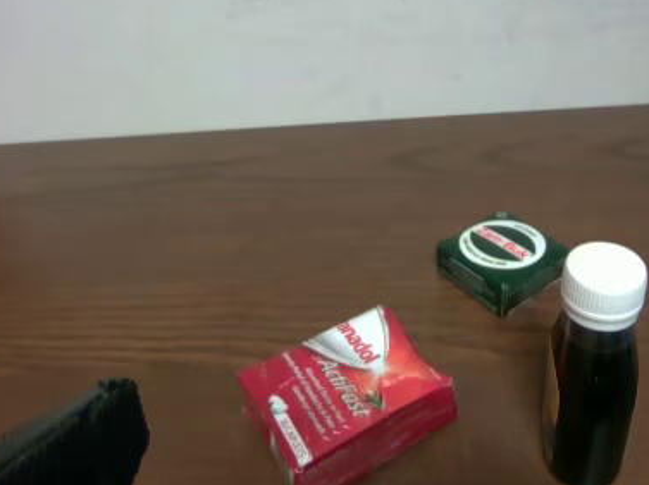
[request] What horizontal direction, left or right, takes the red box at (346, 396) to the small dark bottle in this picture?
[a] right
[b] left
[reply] [a]
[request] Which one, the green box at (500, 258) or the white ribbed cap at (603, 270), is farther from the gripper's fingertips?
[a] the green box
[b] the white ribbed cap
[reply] [a]
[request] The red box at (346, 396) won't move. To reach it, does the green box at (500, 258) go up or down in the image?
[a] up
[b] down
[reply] [b]
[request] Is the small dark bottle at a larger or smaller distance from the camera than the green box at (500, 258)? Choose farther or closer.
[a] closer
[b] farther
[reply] [a]
